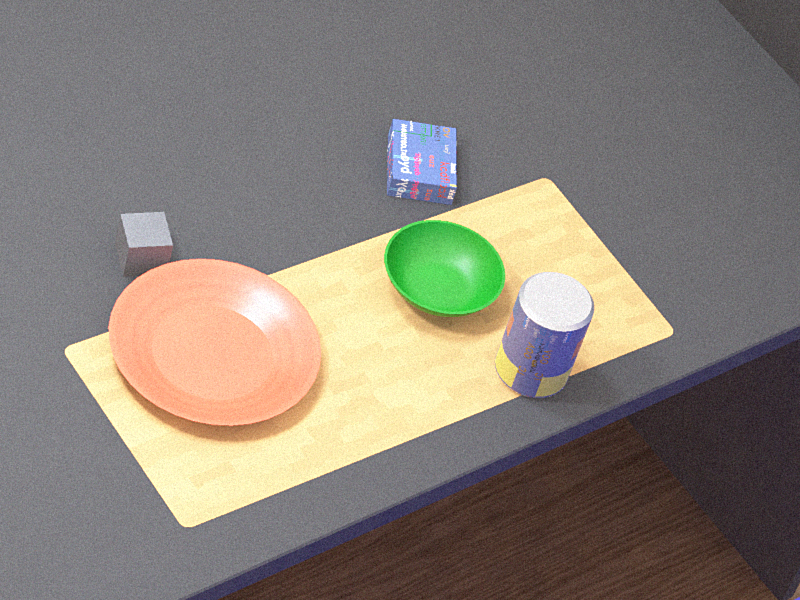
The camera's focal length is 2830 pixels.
Query: how far away is the plate at (214, 342) from the box at (422, 162)
I need it in meters. A rough figure will do.
Result: 0.3
Query: how far away is the block at (143, 242) from the bowl at (444, 268)
I need it in meters. A rough figure will do.
Result: 0.3
Query: how far away is pixel (253, 13) from pixel (582, 316)
I need it in meters. A rough figure will do.
Result: 0.6
